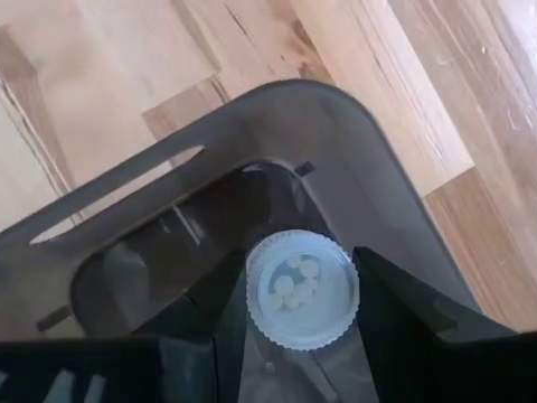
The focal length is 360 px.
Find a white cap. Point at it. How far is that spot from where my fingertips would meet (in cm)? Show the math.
Where the fingertips would meet: at (306, 263), depth: about 10.9 cm
White cap: at (303, 283), depth: about 9.4 cm
Ahead = object depth - fingertip depth = 9.4 - 10.9 = -1.5 cm
Right of the fingertips: about -0.2 cm
Down from the fingertips: about 0.3 cm
Distance = sqrt(ahead^2 + right^2 + down^2) = sqrt((-1.5)^2 + (-0.2)^2 + 0.3^2) = 1.5 cm
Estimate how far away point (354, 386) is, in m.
0.168
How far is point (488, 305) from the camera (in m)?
0.187
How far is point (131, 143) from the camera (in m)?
0.168
